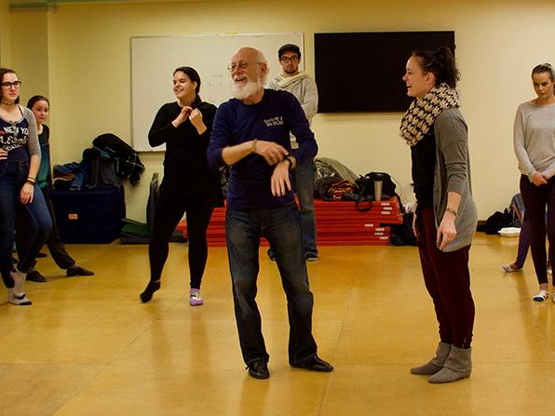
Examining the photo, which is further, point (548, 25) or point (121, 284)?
point (548, 25)

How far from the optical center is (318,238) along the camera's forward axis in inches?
366

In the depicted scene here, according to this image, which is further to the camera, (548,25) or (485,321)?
(548,25)

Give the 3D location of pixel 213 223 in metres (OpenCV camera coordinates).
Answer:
(-0.67, 0.17, 9.40)

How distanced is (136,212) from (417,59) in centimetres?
664

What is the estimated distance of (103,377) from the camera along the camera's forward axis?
4457mm

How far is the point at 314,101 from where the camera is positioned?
23.9 ft

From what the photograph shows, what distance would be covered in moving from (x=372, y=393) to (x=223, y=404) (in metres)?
0.69

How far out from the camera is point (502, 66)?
10229 mm

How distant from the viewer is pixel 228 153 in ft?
13.5

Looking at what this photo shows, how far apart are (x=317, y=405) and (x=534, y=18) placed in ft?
24.1

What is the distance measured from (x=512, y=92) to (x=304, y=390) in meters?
6.86

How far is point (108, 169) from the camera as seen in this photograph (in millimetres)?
9929

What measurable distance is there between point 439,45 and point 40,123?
15.6 feet

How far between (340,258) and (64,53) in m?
4.27

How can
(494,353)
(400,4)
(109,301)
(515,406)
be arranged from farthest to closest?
(400,4), (109,301), (494,353), (515,406)

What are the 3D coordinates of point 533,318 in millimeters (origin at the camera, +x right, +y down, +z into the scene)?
(1546, 670, 5678)

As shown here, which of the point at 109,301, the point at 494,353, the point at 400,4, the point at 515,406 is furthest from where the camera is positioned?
the point at 400,4

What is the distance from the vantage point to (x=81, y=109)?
33.8 feet

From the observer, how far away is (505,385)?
4310 mm

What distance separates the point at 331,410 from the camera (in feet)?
13.0

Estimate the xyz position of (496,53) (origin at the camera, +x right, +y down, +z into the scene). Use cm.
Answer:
(243, -173, 1021)

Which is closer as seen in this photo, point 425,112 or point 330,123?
point 425,112
